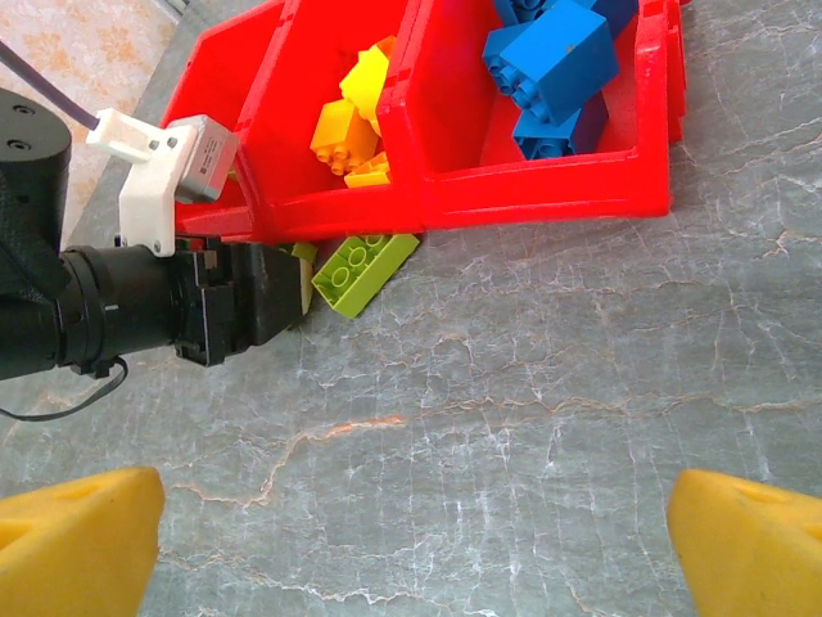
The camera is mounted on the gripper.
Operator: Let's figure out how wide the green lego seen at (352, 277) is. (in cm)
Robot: About 3.6 centimeters
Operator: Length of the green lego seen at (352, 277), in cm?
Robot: About 5.4 centimeters
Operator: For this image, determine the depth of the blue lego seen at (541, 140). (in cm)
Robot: About 24.8 centimeters
